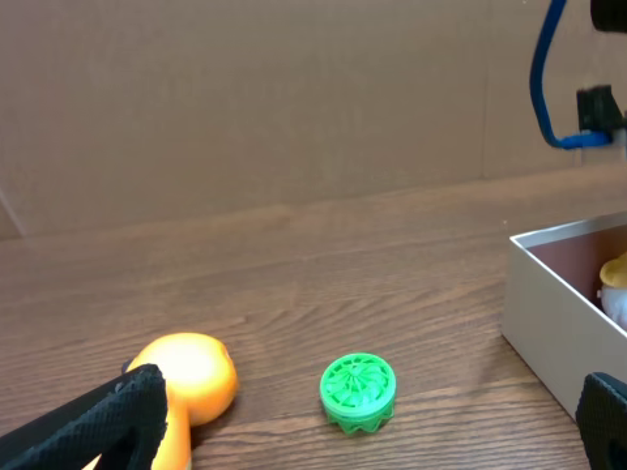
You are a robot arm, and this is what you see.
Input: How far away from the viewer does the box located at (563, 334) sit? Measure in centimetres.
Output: Around 26.4 centimetres.
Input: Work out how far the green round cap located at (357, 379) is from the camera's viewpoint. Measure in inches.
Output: Around 11.2 inches.
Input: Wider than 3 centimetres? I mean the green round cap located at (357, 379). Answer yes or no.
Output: Yes.
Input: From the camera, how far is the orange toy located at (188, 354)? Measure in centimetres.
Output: Around 27.1 centimetres.
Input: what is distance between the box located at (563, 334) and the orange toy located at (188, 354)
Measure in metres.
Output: Around 0.238 metres.
